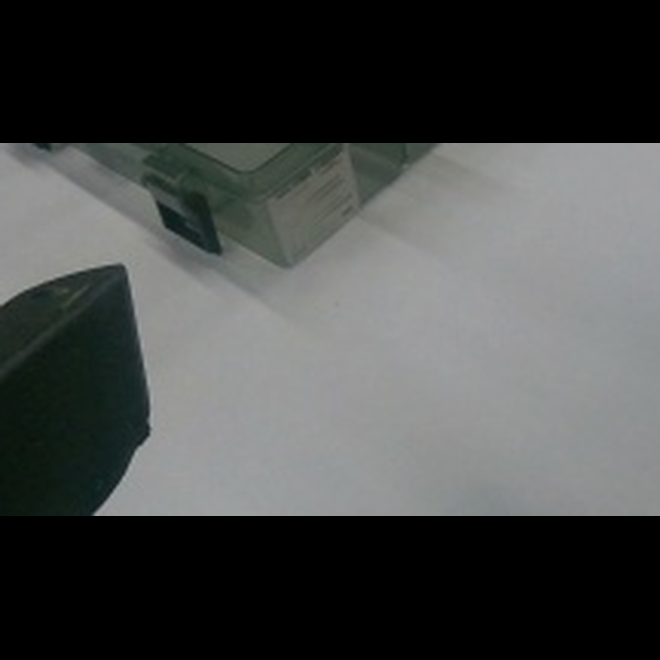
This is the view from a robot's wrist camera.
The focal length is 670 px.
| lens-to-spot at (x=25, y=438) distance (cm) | 7.1 |
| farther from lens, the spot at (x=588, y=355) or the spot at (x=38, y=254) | spot at (x=38, y=254) |
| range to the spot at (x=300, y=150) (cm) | 19.9 |
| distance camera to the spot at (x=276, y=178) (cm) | 19.7 |
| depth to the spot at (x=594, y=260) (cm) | 19.8 |
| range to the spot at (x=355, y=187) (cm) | 22.7 |
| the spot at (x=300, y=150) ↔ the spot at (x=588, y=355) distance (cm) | 10.3 |
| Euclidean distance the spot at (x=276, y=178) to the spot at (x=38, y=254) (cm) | 11.0 |
